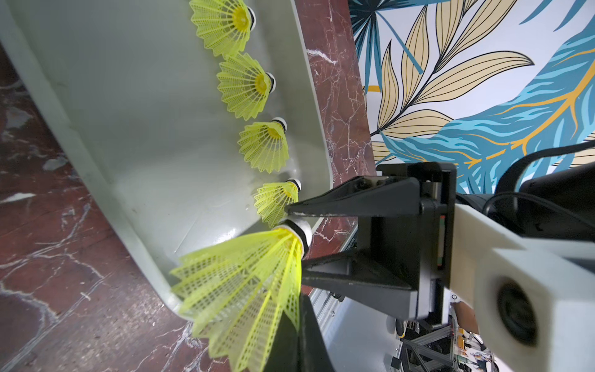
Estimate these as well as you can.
The camera is separated from the box at <129, 129> by 18.1 centimeters.
In this photo, of the point at <194, 19> and the point at <316, 209>, the one closer to the camera is the point at <316, 209>.
Between the point at <445, 291> and the point at <292, 346>, the one that lies farther from the camera is the point at <445, 291>.
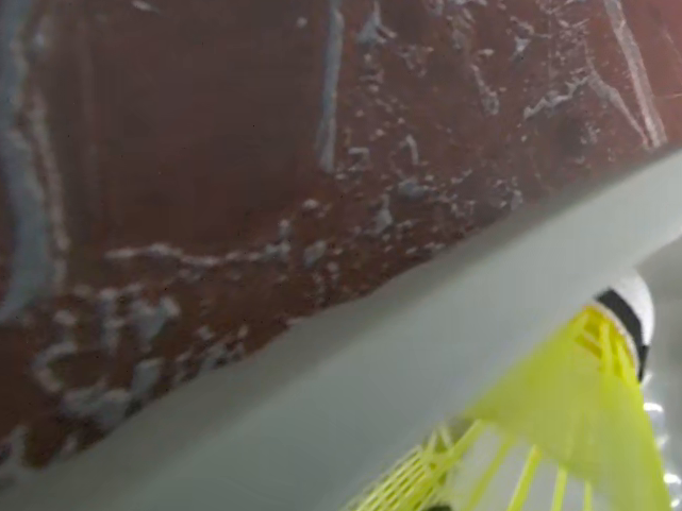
The camera is separated from the point at <559, 213> by 6.2 centimeters.
In this photo, of the point at <419, 345> and the point at <118, 99>, the one closer to the camera is the point at <419, 345>.
Between the point at <154, 118> and the point at <411, 82>, the one that lies farther from the camera is the point at <411, 82>.
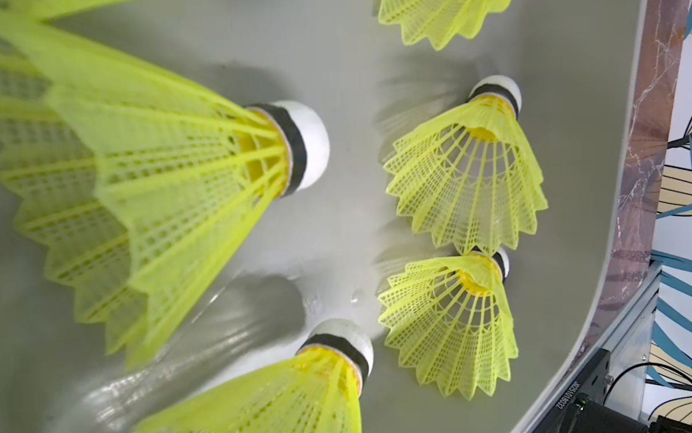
The camera is separated from the box floor at <344, 44> by 14.6 centimeters.
In this photo, of the point at <389, 50> and the point at <582, 223>, the one closer to the camera is the point at <389, 50>.
Between the point at <280, 175> and the point at <417, 377>, the one that lies farther from the camera is the point at <417, 377>.
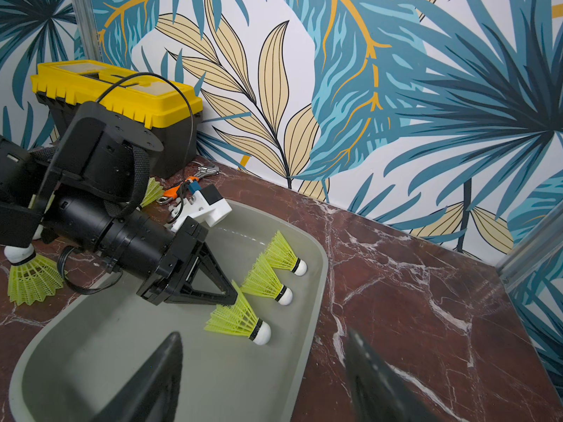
The camera is separated from the storage box at <318, 277> by 36.4 centimeters.
In this photo, of the point at <542, 23> and the shuttlecock at <241, 317>, the one closer to the camera is the shuttlecock at <241, 317>.
Between the point at <149, 52> and the point at <119, 407>, the one that lies farther from the camera is the point at <149, 52>.
